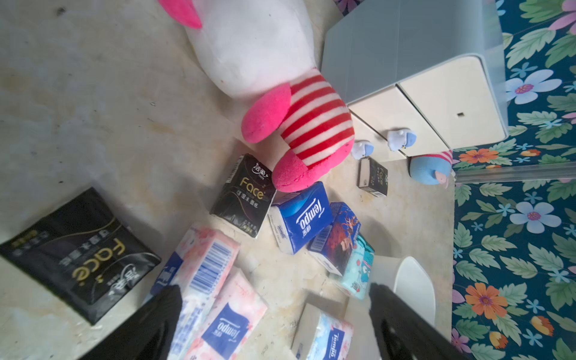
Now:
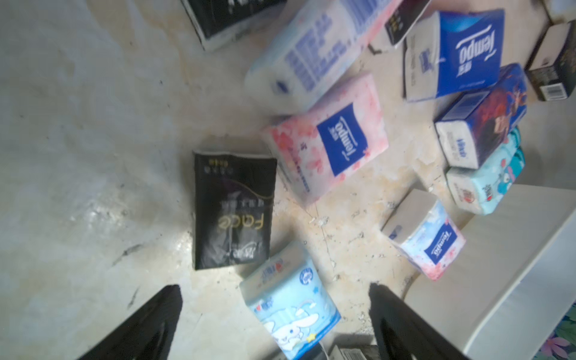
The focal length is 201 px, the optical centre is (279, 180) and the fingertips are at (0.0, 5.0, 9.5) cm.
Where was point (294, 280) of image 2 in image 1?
out of view
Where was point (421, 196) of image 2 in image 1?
[311, 312]
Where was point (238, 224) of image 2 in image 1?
out of view
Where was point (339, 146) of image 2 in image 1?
[224, 338]
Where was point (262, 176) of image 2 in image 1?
out of view
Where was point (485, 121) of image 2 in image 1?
[334, 248]
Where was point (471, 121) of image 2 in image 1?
[325, 251]
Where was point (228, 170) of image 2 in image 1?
out of view
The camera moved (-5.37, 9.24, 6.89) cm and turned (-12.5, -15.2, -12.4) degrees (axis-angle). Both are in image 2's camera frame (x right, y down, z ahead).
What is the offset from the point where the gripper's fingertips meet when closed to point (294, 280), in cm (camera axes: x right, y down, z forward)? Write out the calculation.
Match in image 1: out of view, so can't triangulate
Depth by eye ≈ 13.3 cm
Right of the camera ≈ 1.0 cm
Down from the camera ≈ 6.2 cm
From the fingertips = (right, down, depth) - fingertips = (1.0, 6.2, 13.3) - (0.0, 5.0, 9.5) = (1.0, 1.2, 3.8) cm
If I closed now, would that point be between the fingertips? no
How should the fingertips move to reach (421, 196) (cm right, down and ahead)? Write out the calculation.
Match in image 1: (311, 312)
Lens distortion: small
Corrected for the turn = (311, 312) rotated by (12.5, 15.2, 12.4) degrees = (338, 271)
Disparity in x = 338 - 421 = -83 px
Pixels from centre = 338 - 279 = 59 px
Depth = (focal length * move right - pixels from centre * move ahead) / disparity = (201 * (-5.37) - 59 * 6.89) / (-83) = (-1079.37 - 406.51) / (-83) = -1485.88 / (-83) = 17.9 cm
Right of the camera = (x - centre x) * depth / focal length = (421 - 279) * 17.9 / 201 = 12.6 cm
Down from the camera = (y - centre y) * depth / focal length = (196 - 180) * 17.9 / 201 = 1.4 cm
From the fingertips = (right, down, depth) - fingertips = (12.6, 1.4, 17.9) - (0.0, 5.0, 9.5) = (12.6, -3.6, 8.4) cm
If I closed now, would that point be between the fingertips? no
